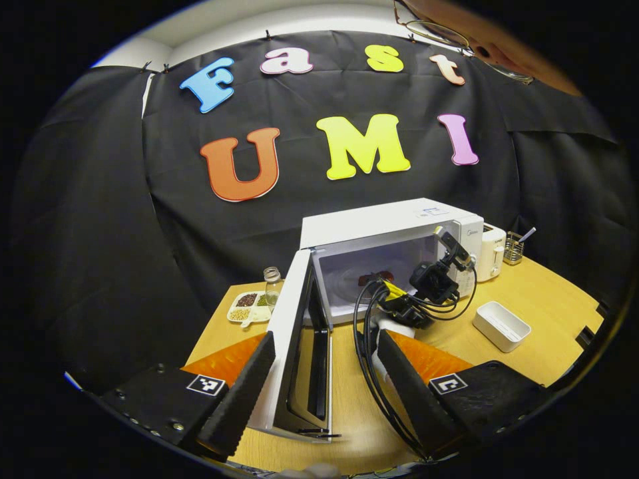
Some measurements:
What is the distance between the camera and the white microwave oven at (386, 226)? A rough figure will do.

The white microwave oven at (386, 226) lies at roughly 41 cm from the camera.

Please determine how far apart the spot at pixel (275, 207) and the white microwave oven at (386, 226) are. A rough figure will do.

Taking depth into account, the spot at pixel (275, 207) and the white microwave oven at (386, 226) are 47 cm apart.

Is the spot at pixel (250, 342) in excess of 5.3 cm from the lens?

yes

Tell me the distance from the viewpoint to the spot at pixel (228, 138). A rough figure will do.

The spot at pixel (228, 138) lies at roughly 66 cm from the camera.

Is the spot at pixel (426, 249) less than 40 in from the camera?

yes

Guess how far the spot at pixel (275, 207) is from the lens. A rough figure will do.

The spot at pixel (275, 207) lies at roughly 75 cm from the camera.

